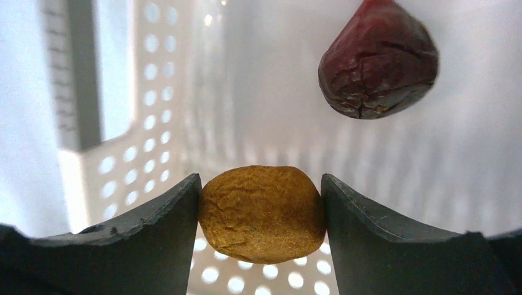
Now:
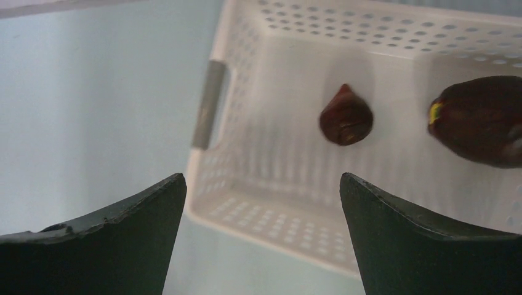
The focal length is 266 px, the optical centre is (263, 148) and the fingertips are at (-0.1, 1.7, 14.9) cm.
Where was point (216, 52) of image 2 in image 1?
out of view
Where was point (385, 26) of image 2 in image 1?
out of view
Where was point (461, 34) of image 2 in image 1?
out of view
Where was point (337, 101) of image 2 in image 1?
[361, 31]
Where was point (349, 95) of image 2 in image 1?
[390, 14]
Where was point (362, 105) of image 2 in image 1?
[420, 39]
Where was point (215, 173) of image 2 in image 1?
[139, 171]
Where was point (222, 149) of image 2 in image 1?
[142, 130]
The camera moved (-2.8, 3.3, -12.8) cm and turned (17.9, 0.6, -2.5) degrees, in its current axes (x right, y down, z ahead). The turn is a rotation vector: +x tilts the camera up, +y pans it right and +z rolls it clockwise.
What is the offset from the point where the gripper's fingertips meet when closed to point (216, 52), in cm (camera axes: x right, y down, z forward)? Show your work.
In image 1: out of view, so can't triangulate
Depth by eye ≈ 23.0 cm
Right of the camera = (x − centre x) × depth / focal length = (216 − 263) × 23.0 / 266 = -4.1 cm
Down from the camera = (y − centre y) × depth / focal length = (52 − 148) × 23.0 / 266 = -8.3 cm
Offset = (right, down, depth) − fingertips = (-4.1, -8.3, 23.0) − (-0.1, 1.7, 14.9) = (-4.0, -10.0, 8.1) cm
Between the fingers? no
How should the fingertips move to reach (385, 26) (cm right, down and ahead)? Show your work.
In image 1: out of view, so can't triangulate
Depth by eye ≈ 22.1 cm
Right of the camera ≈ 10.3 cm
Down from the camera ≈ -10.3 cm
Offset = (right, down, depth) − fingertips = (10.3, -10.3, 22.1) − (-0.1, 1.7, 14.9) = (10.4, -12.0, 7.2) cm
Between the fingers? no
